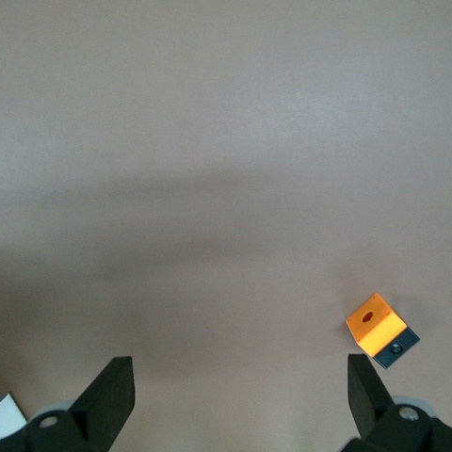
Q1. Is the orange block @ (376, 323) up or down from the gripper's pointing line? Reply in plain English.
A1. In the gripper's frame, the vertical direction toward the orange block @ (376, 323) is down.

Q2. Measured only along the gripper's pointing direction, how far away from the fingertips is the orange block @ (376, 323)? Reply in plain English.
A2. The along-axis distance from the fingertips to the orange block @ (376, 323) works out to 36.3 centimeters.

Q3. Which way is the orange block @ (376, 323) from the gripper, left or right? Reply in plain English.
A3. To bring the tool in line with the orange block @ (376, 323), nudge it right.

